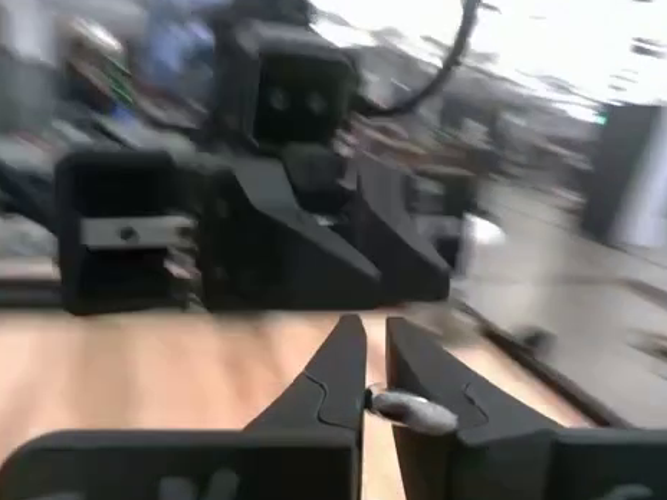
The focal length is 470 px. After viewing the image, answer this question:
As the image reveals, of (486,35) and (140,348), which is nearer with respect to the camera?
(140,348)

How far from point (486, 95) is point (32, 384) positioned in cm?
452.7

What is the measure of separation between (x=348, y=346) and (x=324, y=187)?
0.303 feet

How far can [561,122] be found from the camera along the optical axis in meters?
4.225

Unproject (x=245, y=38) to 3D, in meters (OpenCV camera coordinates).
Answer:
(-0.036, -0.087, 0.191)

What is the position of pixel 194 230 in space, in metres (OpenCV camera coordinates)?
(-0.049, -0.007, 0.163)

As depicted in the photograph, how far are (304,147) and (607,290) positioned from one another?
4223 mm

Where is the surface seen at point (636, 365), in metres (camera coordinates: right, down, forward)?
(1.714, 0.656, 2.632)

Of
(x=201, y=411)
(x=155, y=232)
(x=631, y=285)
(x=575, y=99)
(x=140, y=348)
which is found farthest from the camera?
(x=575, y=99)

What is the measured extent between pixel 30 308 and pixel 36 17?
2987 mm

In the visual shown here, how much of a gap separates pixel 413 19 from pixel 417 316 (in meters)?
3.868

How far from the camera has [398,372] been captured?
84mm

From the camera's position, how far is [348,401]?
0.066 meters

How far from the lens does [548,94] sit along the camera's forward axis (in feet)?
13.709

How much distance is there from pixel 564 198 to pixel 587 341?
6.376 ft

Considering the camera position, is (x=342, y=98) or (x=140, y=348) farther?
(x=140, y=348)

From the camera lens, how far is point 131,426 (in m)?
0.409

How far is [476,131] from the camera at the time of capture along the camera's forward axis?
4430mm

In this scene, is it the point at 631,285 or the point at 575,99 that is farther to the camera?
the point at 575,99

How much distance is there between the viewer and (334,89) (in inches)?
8.07

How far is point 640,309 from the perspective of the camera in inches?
137.78

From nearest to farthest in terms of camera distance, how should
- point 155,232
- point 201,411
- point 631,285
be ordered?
1. point 155,232
2. point 201,411
3. point 631,285

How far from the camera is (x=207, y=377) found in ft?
1.633
